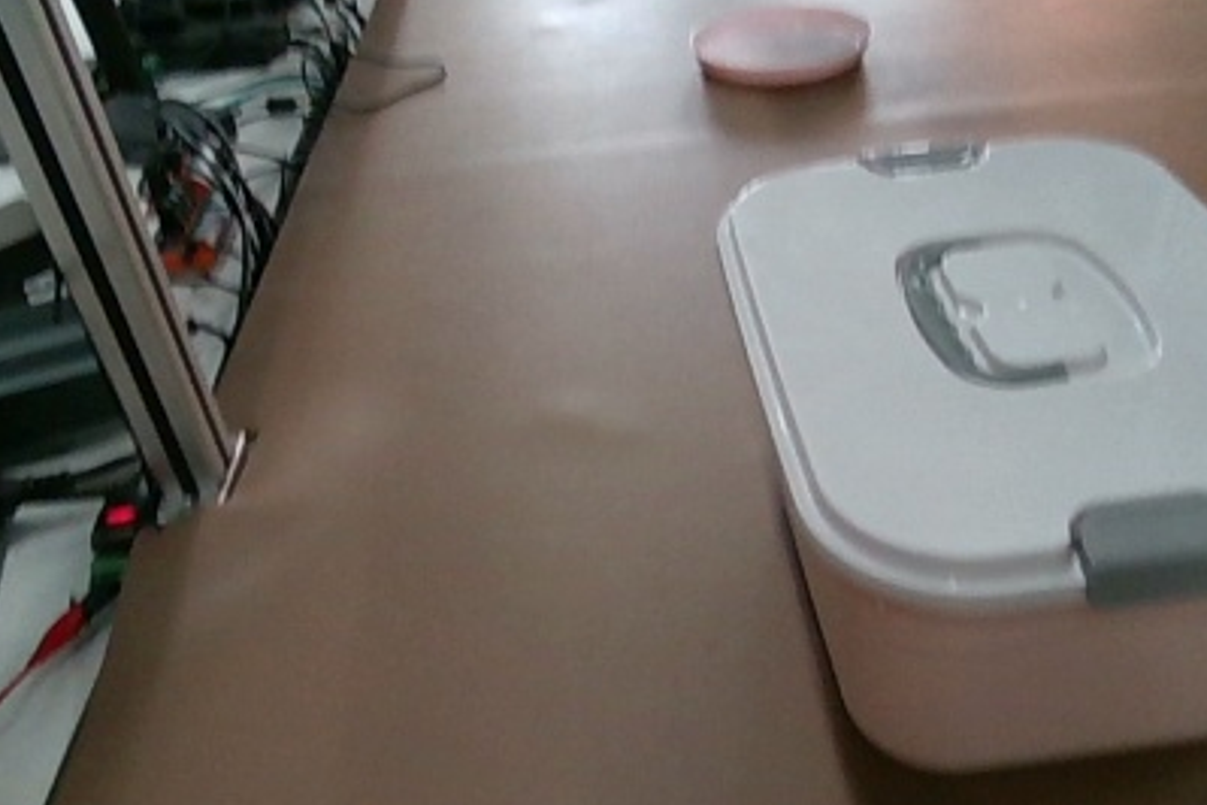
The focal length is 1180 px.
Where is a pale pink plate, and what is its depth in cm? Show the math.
Pixel: (772, 46)
Opposite edges: (694, 46), (866, 46)
Size in the image = 866 − 694 = 172 px
Physical size ≈ 17.3 cm
Depth = focal length × physical size / size in the image = 1180 × 17.3 / 172 = 118.7 cm
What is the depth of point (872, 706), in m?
0.489
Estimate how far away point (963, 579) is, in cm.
39.8
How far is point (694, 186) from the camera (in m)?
0.996
